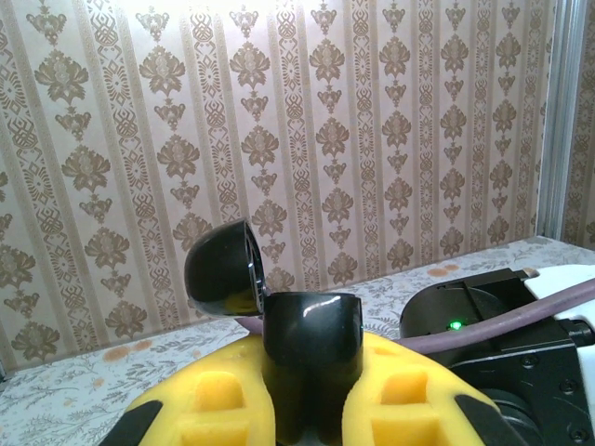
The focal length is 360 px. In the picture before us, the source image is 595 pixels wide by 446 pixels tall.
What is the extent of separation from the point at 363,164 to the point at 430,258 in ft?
0.95

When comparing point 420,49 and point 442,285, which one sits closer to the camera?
point 442,285

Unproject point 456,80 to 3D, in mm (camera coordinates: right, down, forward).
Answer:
(326, -299, 750)

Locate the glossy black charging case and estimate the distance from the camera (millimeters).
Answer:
(312, 334), 65 millimeters

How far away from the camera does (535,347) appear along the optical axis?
0.13m

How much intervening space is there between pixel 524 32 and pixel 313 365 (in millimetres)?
963

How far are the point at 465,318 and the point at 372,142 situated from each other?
0.60 metres

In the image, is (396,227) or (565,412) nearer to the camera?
(565,412)

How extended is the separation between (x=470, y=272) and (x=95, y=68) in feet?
2.50

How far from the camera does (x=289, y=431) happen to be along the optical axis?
2.71 inches

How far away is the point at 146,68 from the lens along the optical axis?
565mm

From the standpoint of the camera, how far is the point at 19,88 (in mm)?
519

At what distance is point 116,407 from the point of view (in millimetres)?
469

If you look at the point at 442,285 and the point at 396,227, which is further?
the point at 396,227

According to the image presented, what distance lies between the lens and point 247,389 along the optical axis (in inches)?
2.53

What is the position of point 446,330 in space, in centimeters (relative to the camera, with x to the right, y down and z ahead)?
(6.5, 4.7, 16.0)

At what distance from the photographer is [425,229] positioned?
81.6 cm

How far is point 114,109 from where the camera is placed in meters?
0.56
